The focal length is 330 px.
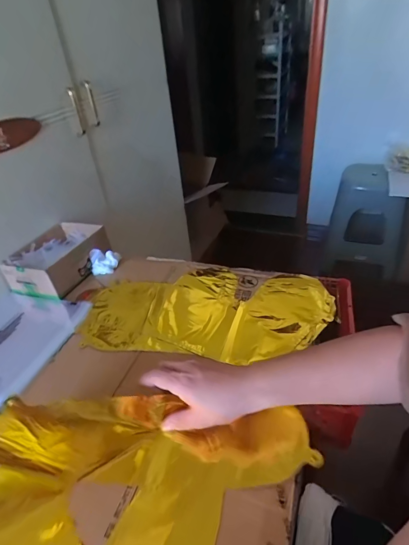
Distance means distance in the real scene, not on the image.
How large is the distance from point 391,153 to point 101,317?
245.4 cm

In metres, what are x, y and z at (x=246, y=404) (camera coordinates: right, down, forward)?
(0.045, 0.143, 0.358)

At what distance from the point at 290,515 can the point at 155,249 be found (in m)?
1.15

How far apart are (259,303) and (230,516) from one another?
31.8cm

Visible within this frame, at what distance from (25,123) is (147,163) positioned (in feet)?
1.95

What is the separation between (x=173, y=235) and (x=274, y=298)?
0.89 metres

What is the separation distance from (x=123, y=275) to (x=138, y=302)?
11.9 centimetres

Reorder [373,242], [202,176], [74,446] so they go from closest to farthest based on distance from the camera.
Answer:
[74,446] < [202,176] < [373,242]

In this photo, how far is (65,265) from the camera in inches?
24.50

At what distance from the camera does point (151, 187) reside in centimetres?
126.4

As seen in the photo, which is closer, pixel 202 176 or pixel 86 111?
pixel 86 111

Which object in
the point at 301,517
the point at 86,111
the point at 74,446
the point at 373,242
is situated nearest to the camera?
the point at 74,446

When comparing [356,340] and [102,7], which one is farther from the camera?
[102,7]

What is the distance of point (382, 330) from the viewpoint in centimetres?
38.0

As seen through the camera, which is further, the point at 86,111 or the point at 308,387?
the point at 86,111

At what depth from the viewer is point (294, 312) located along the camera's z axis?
0.56 meters

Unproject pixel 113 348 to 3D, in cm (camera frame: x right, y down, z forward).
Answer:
(-14.3, 11.8, 51.6)

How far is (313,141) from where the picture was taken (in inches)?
69.48

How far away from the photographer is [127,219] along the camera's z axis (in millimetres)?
1261

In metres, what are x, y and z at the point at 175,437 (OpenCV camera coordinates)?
(-0.035, 0.203, 0.404)

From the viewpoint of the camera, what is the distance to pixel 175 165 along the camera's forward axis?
127.8 cm

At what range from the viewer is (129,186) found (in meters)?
1.21

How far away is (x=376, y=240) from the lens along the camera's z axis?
190.5 centimetres
